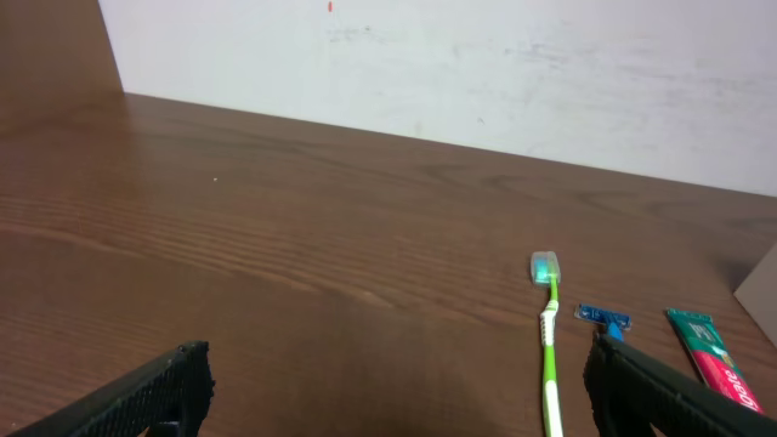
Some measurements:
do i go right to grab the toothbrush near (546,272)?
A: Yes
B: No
A
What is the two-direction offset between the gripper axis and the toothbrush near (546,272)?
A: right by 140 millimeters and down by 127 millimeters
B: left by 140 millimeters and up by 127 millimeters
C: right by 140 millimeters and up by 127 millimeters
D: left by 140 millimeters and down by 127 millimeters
A
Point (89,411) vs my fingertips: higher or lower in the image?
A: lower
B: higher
A
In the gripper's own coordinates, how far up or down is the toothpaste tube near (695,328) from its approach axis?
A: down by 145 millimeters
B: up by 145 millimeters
A
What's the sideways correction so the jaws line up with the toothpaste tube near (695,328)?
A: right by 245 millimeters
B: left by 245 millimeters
A
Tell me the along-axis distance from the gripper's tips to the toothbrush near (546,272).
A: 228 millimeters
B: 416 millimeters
A
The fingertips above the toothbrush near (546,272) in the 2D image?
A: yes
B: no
B
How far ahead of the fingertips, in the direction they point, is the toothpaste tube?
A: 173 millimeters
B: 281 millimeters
A
